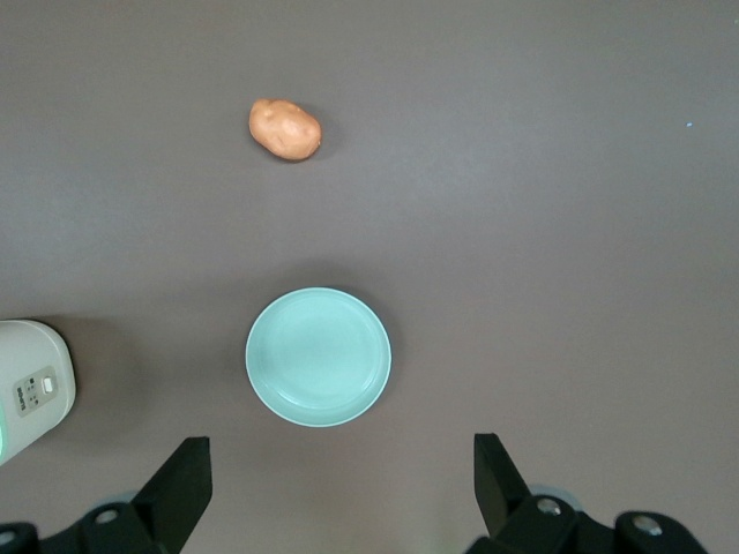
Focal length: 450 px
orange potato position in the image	285,128
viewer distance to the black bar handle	not in view
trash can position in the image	not visible
